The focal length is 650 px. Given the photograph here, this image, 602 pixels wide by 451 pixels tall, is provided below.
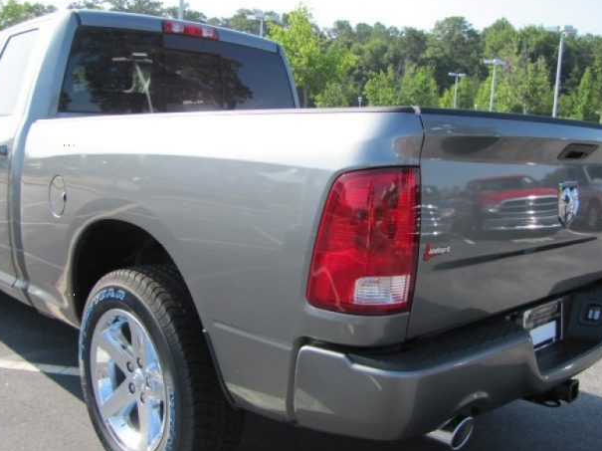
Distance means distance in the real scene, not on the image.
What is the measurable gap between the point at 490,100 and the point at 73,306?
53.3 m

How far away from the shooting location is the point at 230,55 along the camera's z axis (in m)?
4.13

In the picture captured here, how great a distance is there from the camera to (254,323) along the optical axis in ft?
6.79

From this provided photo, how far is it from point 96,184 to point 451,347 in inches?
61.7

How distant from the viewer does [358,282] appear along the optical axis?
1.88m

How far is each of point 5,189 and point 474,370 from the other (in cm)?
255

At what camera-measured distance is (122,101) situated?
367 centimetres

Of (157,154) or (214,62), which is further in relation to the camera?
(214,62)

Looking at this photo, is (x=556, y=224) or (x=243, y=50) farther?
(x=243, y=50)

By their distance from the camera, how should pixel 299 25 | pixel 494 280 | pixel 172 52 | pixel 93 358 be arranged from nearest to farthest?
pixel 494 280 < pixel 93 358 < pixel 172 52 < pixel 299 25

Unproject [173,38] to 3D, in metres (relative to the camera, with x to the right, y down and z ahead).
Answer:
(-0.77, -1.12, 3.87)

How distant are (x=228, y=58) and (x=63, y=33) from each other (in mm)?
1068

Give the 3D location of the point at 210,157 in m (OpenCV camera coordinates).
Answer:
(-0.31, -0.23, 2.20)

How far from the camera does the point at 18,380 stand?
3604 mm

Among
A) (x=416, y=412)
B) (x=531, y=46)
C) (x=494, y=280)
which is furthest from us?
(x=531, y=46)

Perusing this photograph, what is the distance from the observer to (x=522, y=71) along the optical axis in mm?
45103

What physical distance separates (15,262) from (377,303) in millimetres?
2281

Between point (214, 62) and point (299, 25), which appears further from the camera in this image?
point (299, 25)

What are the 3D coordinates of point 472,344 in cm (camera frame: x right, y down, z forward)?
(54, 38, 208)

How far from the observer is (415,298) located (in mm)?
1957

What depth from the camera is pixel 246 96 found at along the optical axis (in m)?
4.23

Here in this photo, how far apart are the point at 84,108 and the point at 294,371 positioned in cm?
218

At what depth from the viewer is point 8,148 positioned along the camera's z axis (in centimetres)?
332
